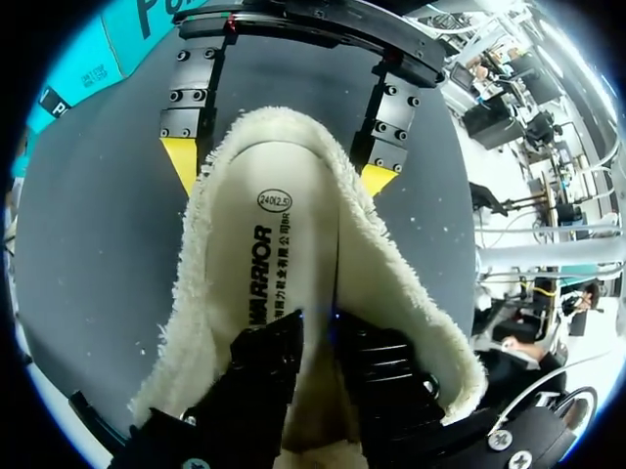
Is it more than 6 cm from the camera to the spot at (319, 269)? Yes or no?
Yes.
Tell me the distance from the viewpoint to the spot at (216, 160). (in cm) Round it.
About 7 cm.
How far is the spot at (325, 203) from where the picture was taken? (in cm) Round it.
About 10 cm.
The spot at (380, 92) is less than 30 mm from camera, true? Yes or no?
No.
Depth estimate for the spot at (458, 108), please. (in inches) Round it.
About 51 in.
